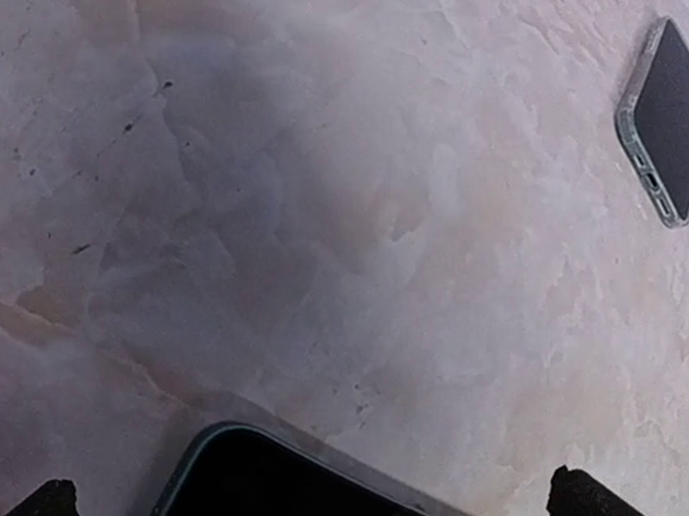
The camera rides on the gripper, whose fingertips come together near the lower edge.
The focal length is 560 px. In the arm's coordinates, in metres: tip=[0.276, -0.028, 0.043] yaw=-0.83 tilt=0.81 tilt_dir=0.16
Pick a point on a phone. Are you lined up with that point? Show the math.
Phone: pixel (663, 113)
Spot straight below the gripper: (246, 480)
Gap right in the image ~ 0.239 m
Gap up in the image ~ 0.146 m
Image right, in the arm's axes = (cos(yaw), sin(yaw)) = (cos(-0.83), sin(-0.83)) = (0.675, -0.738)
Image up, in the arm's axes = (-sin(yaw), cos(yaw)) = (0.738, 0.675)
Move = gap right * image right + gap up * image up = 0.239 * (0.675, -0.738) + 0.146 * (0.738, 0.675) = (0.269, -0.078) m
Target = tip + move = (0.276, -0.028) + (0.269, -0.078) = (0.545, -0.106) m
Distance to move = sqrt(0.269**2 + (-0.078)**2) = 0.280 m
Lined up (within 0.02 m)? 0.280 >= 0.02, so no
